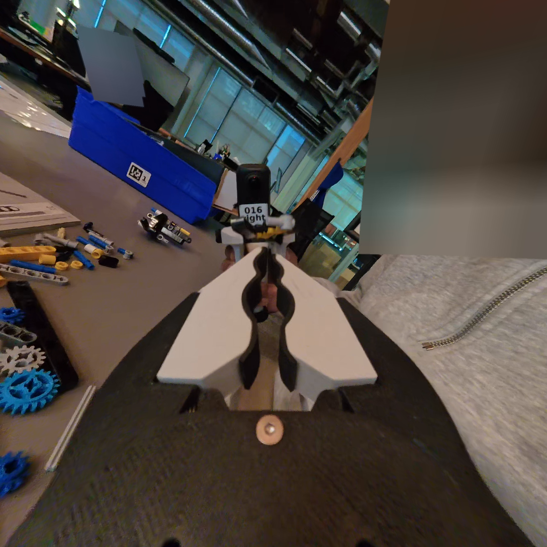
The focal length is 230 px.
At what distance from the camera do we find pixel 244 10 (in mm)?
3450

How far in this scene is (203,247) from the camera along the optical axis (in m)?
0.43

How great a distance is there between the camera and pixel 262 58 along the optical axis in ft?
13.21

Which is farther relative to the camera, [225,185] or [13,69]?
[13,69]

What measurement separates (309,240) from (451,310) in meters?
2.27

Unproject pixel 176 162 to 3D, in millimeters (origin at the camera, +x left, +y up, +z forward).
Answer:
(187, 214, 445)

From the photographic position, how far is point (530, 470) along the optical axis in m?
0.11

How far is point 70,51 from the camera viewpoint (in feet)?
7.97

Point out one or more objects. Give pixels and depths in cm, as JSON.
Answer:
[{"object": "blue bin", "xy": [142, 154], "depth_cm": 44.0}, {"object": "small sub-assembly", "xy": [164, 226], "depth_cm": 35.0}, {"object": "booklet", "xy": [30, 206], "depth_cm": 22.3}]

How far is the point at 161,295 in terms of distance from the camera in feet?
0.78

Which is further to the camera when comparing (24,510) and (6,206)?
(6,206)

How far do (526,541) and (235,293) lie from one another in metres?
0.09

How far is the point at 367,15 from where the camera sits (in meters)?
2.04

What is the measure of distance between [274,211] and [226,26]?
318.5 centimetres

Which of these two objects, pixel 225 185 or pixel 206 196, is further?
pixel 225 185

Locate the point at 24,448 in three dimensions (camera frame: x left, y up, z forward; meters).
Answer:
(0.107, -0.075, 0.099)

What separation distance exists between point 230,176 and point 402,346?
47.0 centimetres

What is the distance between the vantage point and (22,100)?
498mm
